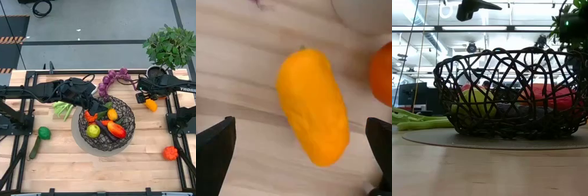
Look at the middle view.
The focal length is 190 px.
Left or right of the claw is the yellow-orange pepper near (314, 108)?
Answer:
right
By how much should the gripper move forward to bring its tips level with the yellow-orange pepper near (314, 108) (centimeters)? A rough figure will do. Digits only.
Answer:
5
